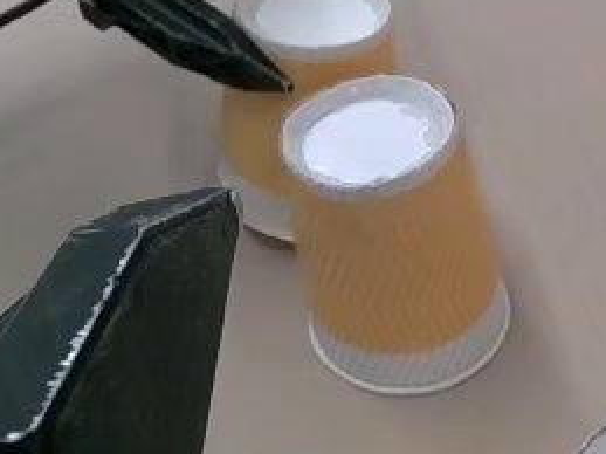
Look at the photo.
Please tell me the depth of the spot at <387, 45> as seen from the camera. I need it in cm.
32

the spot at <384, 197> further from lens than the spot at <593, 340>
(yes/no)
no

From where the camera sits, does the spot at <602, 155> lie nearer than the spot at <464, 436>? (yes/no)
no

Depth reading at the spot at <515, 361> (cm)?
31

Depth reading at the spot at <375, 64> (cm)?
32

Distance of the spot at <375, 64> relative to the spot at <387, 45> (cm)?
1

